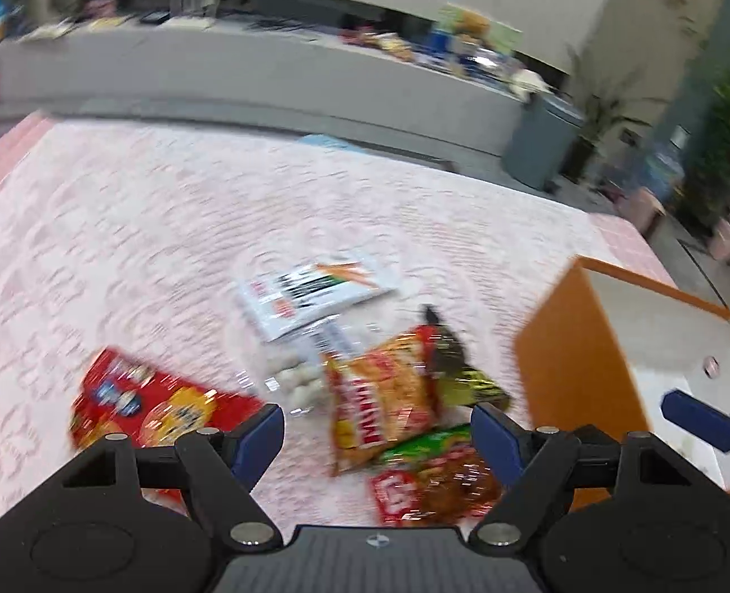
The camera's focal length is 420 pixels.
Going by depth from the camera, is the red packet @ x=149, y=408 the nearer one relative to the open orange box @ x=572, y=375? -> Yes
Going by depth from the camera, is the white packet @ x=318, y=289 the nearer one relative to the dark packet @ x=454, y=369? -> No
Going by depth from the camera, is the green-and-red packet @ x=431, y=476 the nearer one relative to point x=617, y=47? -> Yes
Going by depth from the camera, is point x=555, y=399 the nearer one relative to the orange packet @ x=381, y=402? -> No
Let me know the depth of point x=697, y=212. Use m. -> 2.171 metres
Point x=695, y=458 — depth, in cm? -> 34.7 centimetres
